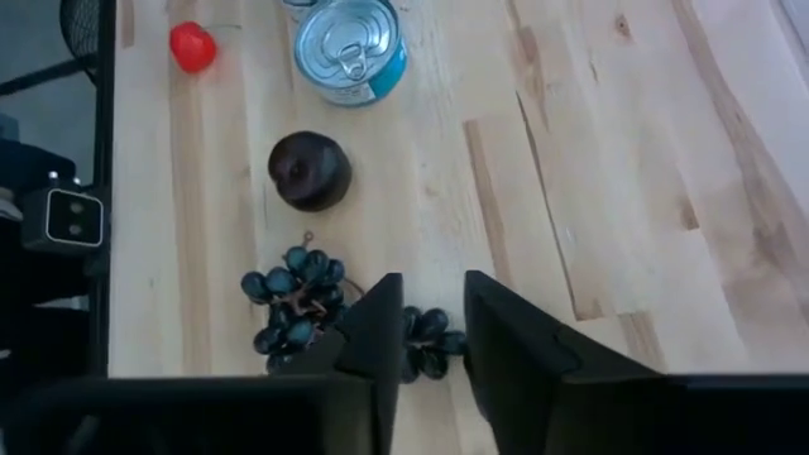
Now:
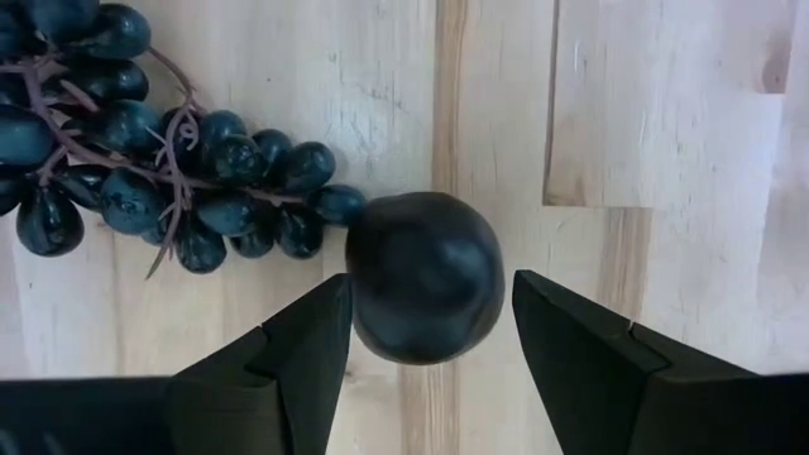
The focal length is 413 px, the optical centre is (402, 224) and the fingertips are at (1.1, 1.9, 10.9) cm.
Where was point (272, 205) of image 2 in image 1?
[416, 348]
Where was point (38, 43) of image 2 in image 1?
[298, 284]
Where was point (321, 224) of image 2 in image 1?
[445, 354]
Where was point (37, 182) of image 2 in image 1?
[304, 350]
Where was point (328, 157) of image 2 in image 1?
[444, 315]
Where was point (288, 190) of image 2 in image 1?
[424, 338]
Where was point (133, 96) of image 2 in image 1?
[338, 302]
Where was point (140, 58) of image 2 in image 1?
[340, 283]
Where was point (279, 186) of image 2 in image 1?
[419, 336]
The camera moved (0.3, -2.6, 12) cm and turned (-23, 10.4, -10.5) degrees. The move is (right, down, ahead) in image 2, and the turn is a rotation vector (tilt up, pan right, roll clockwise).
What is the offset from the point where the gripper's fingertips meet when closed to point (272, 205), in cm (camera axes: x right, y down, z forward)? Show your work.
In image 1: (416, 348)
Lens distortion: small
With the camera's turn undone = (416, 348) rotated by (23, -10.4, 10.5) degrees = (334, 173)
Disparity in x = 334 − 272 = 62 px
Pixels from centre = 334 − 402 = -68 px
Depth = (focal length × move right − pixels from centre × move ahead) / disparity = (413 × 0.3 − (-68) × 12) / 62 = (123.9 − (-816)) / 62 = 939.9 / 62 = 15.2 cm
Right of the camera = (x − centre x) × depth / focal length = (272 − 402) × 15.2 / 413 = -4.8 cm
Down from the camera = (y − centre y) × depth / focal length = (205 − 224) × 15.2 / 413 = -0.7 cm
Offset = (right, down, depth) − fingertips = (-4.8, -0.7, 15.2) − (1.1, 1.9, 10.9) = (-5.9, -2.6, 4.3) cm
If I closed now, would that point be between the fingertips? no
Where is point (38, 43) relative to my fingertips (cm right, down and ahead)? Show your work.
In image 1: (298, 284)
Lens distortion: small
With the camera's turn undone = (298, 284) rotated by (23, -10.4, 10.5) degrees = (214, 84)
Disparity in x = 214 − 38 = 176 px
Pixels from centre = 214 − 402 = -188 px
Depth = (focal length × move right − pixels from centre × move ahead) / disparity = (413 × 0.3 − (-188) × 12) / 176 = (123.9 − (-2256)) / 176 = 2379.9 / 176 = 13.5 cm
Right of the camera ≈ -12.1 cm
Down from the camera ≈ -6.0 cm
Offset = (right, down, depth) − fingertips = (-12.1, -6.0, 13.5) − (1.1, 1.9, 10.9) = (-13.2, -7.9, 2.6) cm
If I closed now, would that point be between the fingertips? no
